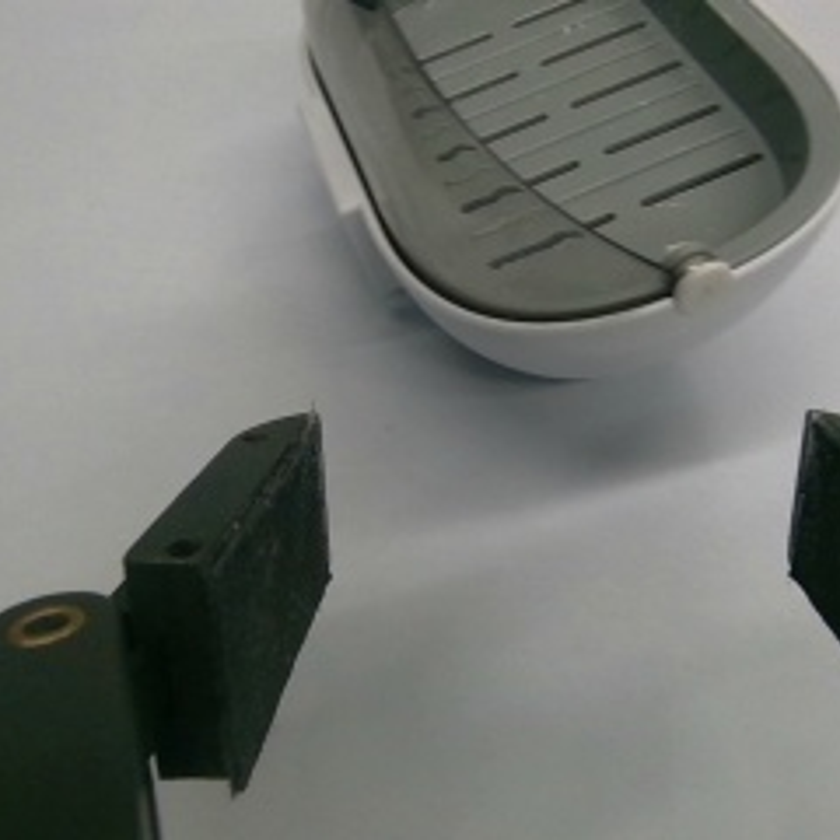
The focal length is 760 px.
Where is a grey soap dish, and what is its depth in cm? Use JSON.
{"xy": [582, 148], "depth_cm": 15.4}
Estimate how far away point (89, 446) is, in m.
0.149
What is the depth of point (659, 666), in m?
0.133
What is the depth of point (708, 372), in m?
0.169
